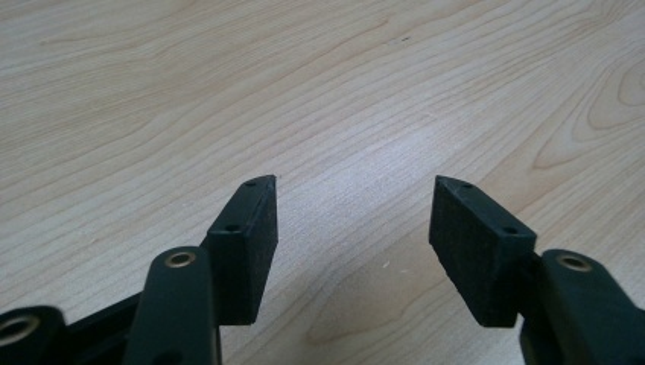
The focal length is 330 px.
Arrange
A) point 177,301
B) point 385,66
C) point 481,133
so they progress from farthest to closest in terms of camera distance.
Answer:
point 385,66 > point 481,133 > point 177,301

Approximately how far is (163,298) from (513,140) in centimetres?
16.9

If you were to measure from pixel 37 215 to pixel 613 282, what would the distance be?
19.2 cm

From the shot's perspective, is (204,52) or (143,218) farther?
(204,52)

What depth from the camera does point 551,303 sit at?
0.059m

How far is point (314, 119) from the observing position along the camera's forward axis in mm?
170

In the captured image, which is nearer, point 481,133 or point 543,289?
point 543,289

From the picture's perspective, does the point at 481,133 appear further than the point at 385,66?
No

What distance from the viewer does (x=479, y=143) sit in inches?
6.45

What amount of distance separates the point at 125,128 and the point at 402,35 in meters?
0.169

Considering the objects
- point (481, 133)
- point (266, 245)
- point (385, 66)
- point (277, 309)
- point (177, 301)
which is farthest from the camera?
point (385, 66)

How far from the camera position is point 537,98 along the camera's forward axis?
182 mm

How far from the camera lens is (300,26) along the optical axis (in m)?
0.212

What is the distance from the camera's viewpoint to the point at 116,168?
0.501ft

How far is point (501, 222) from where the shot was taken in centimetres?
7.4

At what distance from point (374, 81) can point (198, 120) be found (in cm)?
9.8

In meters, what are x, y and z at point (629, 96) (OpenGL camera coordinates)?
(0.171, 0.048, -0.184)

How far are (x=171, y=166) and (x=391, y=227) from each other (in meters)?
0.104

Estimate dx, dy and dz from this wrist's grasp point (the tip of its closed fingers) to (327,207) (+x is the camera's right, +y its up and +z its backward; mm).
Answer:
(-7, -3, -30)

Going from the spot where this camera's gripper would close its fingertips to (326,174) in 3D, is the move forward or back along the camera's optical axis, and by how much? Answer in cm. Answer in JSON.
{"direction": "forward", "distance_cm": 3.9}

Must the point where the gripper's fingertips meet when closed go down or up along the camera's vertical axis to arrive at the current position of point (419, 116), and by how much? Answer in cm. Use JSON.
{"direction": "up", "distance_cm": 4.2}

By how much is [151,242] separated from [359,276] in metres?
0.085

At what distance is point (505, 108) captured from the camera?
0.177 metres

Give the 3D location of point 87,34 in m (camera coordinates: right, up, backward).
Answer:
(-0.146, 0.093, -0.204)

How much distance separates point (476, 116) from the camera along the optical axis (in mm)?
174

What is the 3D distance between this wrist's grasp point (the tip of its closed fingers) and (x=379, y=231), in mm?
31

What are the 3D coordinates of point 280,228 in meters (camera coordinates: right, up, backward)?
(-0.018, -0.019, -0.138)
